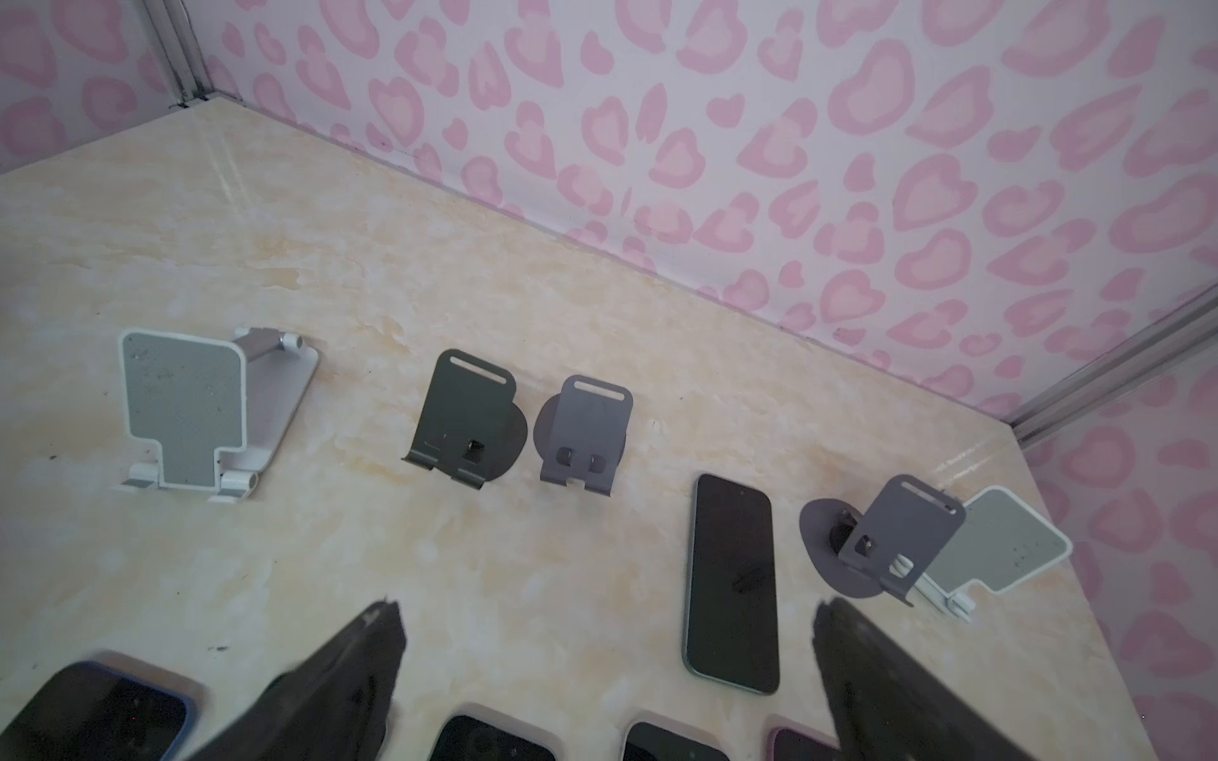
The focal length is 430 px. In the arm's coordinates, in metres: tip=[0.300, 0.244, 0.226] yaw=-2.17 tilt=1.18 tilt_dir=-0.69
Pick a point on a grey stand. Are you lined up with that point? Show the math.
Grey stand: at (583, 429)
Going straight down, the gripper lands at: (520, 717)
Error right in the picture ≈ 0.026 m
Error up in the picture ≈ 0.168 m
Picture right, in the arm's axes = (cos(yaw), sin(yaw)) = (cos(-2.17), sin(-2.17)) = (-0.564, -0.826)
Picture up, in the arm's axes = (-sin(yaw), cos(yaw)) = (0.826, -0.564)
Move = error right × picture right + error up × picture up = 0.026 × (-0.564, -0.826) + 0.168 × (0.826, -0.564) = (0.124, -0.116) m
New position = tip + move = (0.300, 0.244) + (0.124, -0.116) = (0.424, 0.128) m
Distance to move = √(0.124² + (-0.116)²) = 0.170 m
Lined up (within 0.02 m)? 0.170 ≥ 0.02, so no
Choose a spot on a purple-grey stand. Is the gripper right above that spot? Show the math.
Purple-grey stand: at (902, 527)
Going straight down, the gripper lands at: (520, 717)
Error right in the picture ≈ 0.270 m
Error up in the picture ≈ 0.105 m
Picture right, in the arm's axes = (cos(yaw), sin(yaw)) = (cos(-2.17), sin(-2.17)) = (-0.564, -0.826)
Picture up, in the arm's axes = (-sin(yaw), cos(yaw)) = (0.826, -0.564)
Move = error right × picture right + error up × picture up = 0.270 × (-0.564, -0.826) + 0.105 × (0.826, -0.564) = (-0.066, -0.282) m
New position = tip + move = (0.300, 0.244) + (-0.066, -0.282) = (0.234, -0.038) m
Distance to move = √((-0.066)² + (-0.282)²) = 0.290 m
Lined up (within 0.02 m)? 0.290 ≥ 0.02, so no
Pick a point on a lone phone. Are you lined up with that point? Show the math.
Lone phone: at (733, 579)
Going straight down, the gripper lands at: (520, 717)
Error right in the picture ≈ 0.155 m
Error up in the picture ≈ 0.082 m
Picture right, in the arm's axes = (cos(yaw), sin(yaw)) = (cos(-2.17), sin(-2.17)) = (-0.564, -0.826)
Picture up, in the arm's axes = (-sin(yaw), cos(yaw)) = (0.826, -0.564)
Move = error right × picture right + error up × picture up = 0.155 × (-0.564, -0.826) + 0.082 × (0.826, -0.564) = (-0.020, -0.174) m
New position = tip + move = (0.300, 0.244) + (-0.020, -0.174) = (0.280, 0.070) m
Distance to move = √((-0.020)² + (-0.174)²) = 0.175 m
Lined up (within 0.02 m)? 0.175 ≥ 0.02, so no
